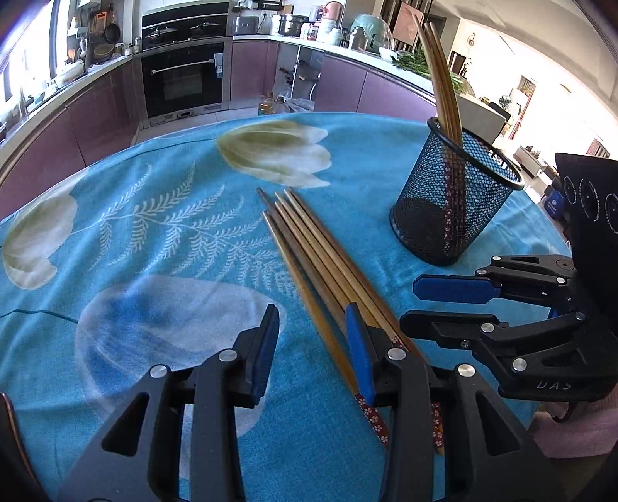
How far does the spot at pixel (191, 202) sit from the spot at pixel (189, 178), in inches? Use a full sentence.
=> As the crow flies, the spot at pixel (189, 178) to the spot at pixel (191, 202) is 1 in.
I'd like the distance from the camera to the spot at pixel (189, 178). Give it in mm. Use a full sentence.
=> Along the camera's viewing axis, the spot at pixel (189, 178) is 188 mm out.
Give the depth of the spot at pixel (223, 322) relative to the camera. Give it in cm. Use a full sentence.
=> The camera is separated from the spot at pixel (223, 322) by 13 cm.
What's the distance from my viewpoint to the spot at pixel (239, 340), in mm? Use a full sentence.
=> The range from the camera to the spot at pixel (239, 340) is 90 mm.
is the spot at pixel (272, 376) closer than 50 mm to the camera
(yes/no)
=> no
